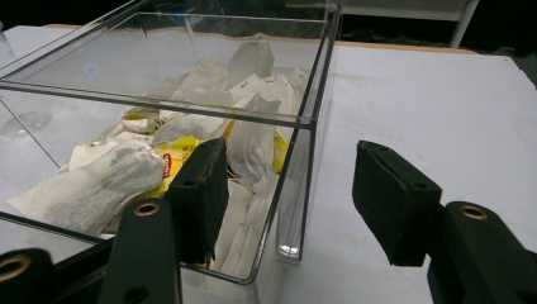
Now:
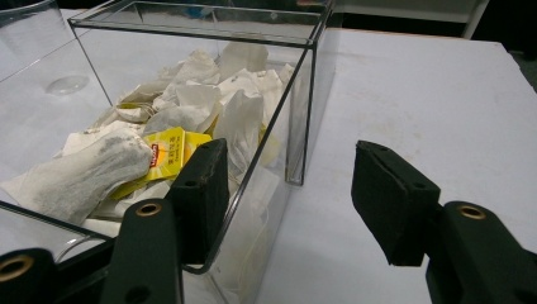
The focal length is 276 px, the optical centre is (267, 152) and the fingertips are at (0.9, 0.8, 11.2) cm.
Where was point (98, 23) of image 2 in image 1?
[22, 84]
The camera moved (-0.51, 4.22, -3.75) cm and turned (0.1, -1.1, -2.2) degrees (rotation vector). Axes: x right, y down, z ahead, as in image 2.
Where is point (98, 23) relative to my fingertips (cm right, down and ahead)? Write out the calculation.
Match in image 1: (22, 84)
Lens distortion: small
Corrected for the turn = (22, 84) rotated by (-0.1, 1.1, 2.2) degrees = (34, 77)
Parallax in x = 34 - 98 = -64 px
Pixels from centre = 34 - 267 = -233 px
Depth = (focal length * move right - pixels from centre * move ahead) / parallax = (276 * (-0.51) - (-233) * (-3.75)) / (-64) = (-140.76 - 873.75) / (-64) = -1014.51 / (-64) = 15.9 cm
Right of the camera: about -9.9 cm
Down from the camera: about -7.6 cm
From the fingertips = (right, down, depth) - fingertips = (-9.9, -7.6, 15.9) - (0.9, 0.8, 11.2) = (-10.8, -8.4, 4.7) cm
Is that point where the fingertips would close? no
